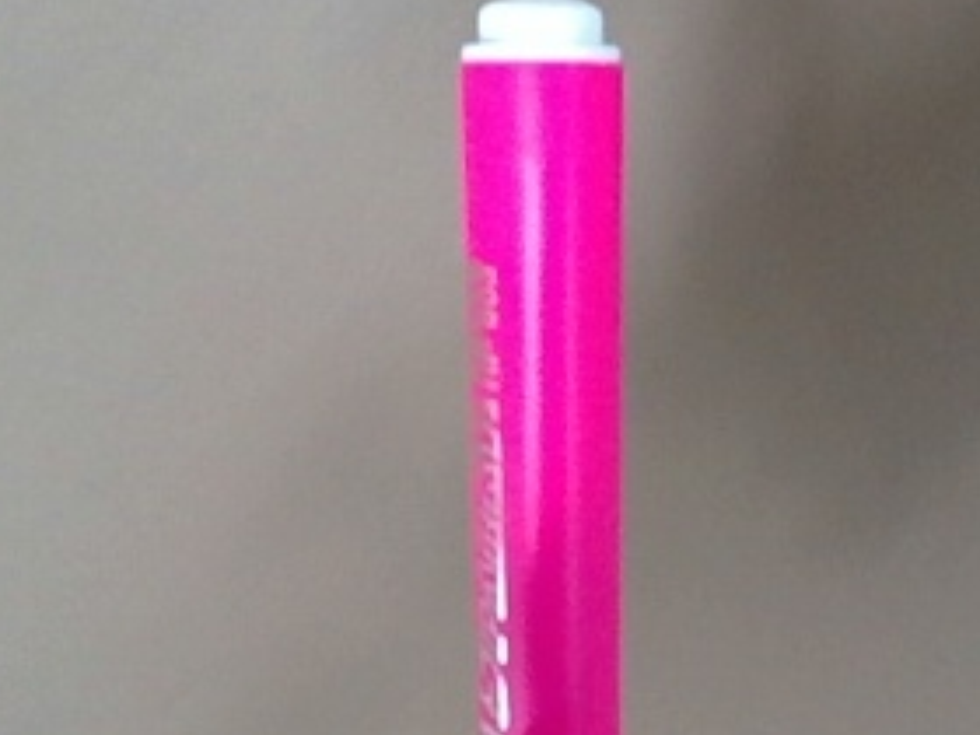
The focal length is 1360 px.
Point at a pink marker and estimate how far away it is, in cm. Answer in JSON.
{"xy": [540, 75], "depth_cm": 11.8}
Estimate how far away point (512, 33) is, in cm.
11.9
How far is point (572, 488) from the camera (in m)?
0.129
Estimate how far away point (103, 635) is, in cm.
29.3
